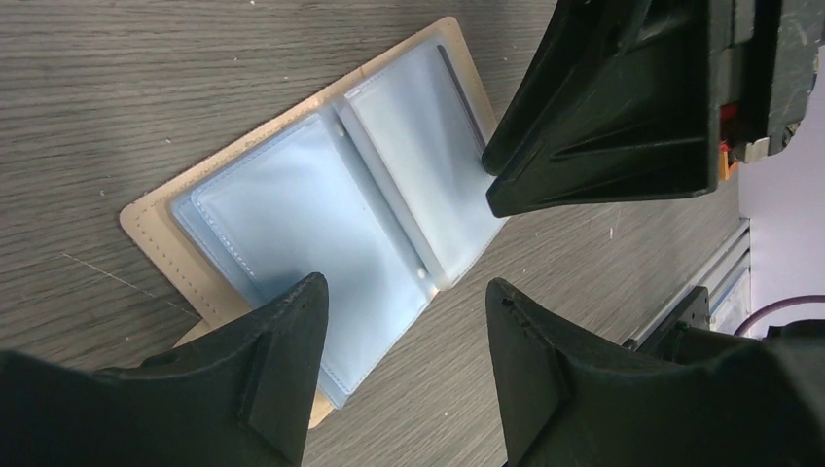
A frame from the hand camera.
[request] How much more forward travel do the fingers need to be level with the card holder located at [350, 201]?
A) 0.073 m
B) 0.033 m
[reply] B) 0.033 m
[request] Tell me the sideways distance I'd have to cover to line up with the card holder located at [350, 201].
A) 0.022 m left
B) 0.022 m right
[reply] A) 0.022 m left
